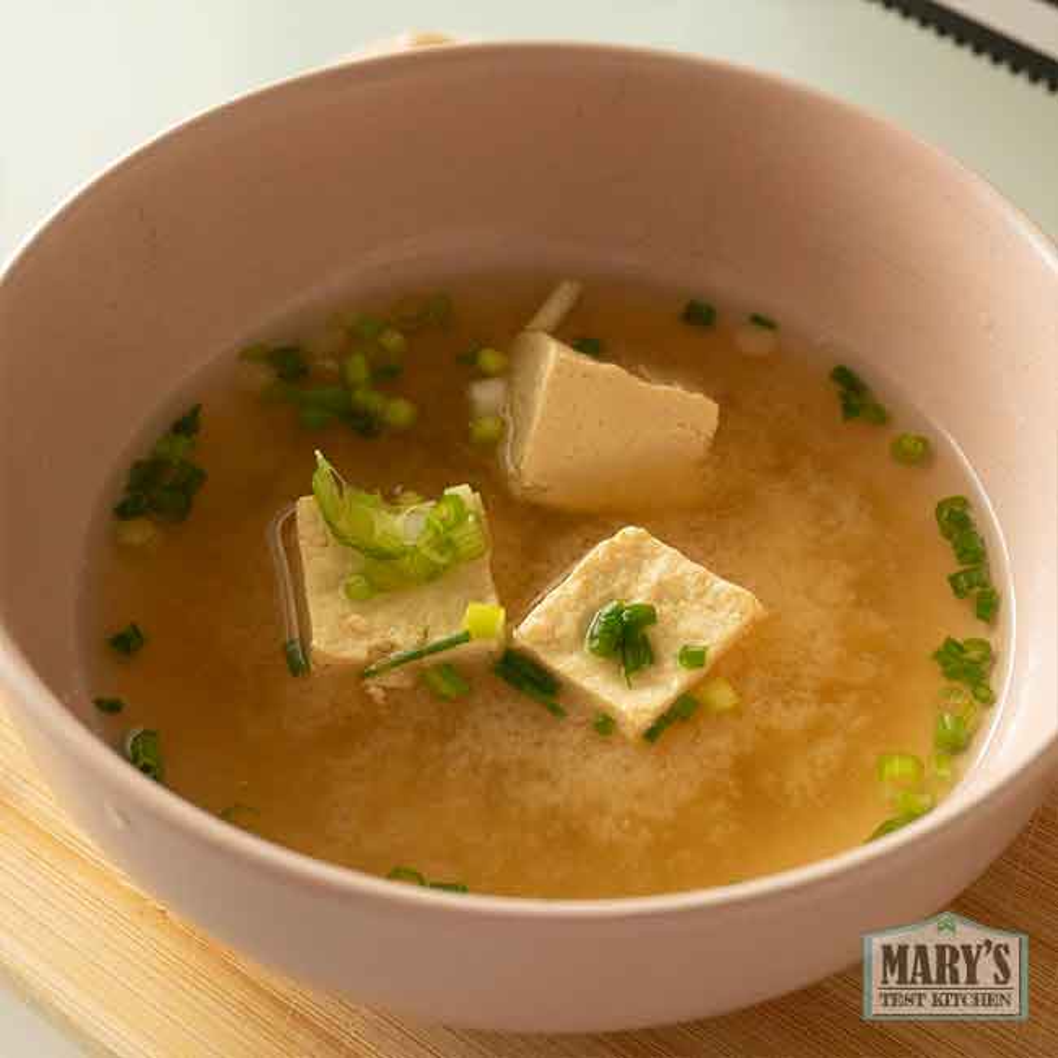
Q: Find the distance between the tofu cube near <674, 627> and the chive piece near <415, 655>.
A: About 3.3 centimetres.
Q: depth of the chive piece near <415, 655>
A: 32.7 centimetres from the camera.
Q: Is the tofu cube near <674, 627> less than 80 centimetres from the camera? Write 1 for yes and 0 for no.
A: 1
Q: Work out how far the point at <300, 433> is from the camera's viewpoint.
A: The camera is 36.6 centimetres from the point at <300, 433>.
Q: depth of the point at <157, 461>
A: About 35.9 centimetres.
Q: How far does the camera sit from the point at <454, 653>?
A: About 32.9 centimetres from the camera.
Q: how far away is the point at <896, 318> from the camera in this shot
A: Its depth is about 37.0 centimetres.
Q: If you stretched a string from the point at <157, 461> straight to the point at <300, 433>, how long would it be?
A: I get 2.1 centimetres.
